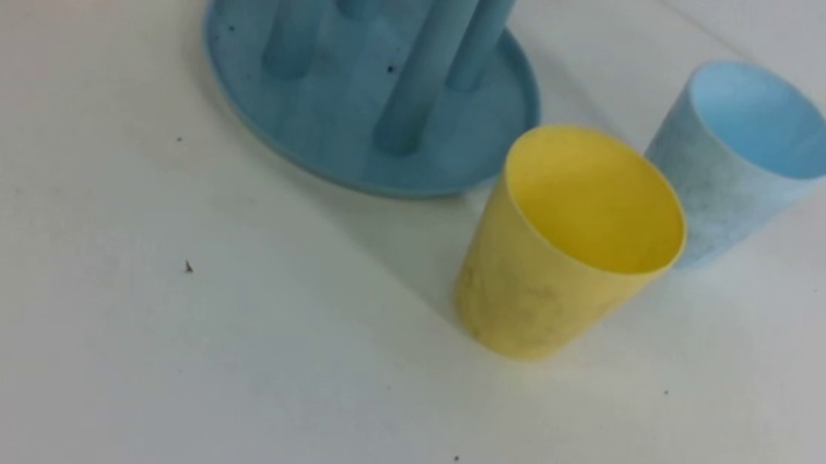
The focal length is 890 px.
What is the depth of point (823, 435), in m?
0.436
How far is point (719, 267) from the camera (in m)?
0.484
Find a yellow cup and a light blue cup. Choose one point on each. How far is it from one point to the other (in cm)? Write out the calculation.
Yellow cup: pixel (582, 226), depth: about 40.2 cm
Light blue cup: pixel (753, 127), depth: about 45.1 cm
Offset in the image plane: about 11.1 cm
Depth offset = 45.1 - 40.2 = 4.9 cm
Straight-line distance = sqrt(offset in the image plane^2 + depth offset^2) = sqrt(11.1^2 + 4.9^2) = 12.1 cm
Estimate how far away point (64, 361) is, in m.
0.343
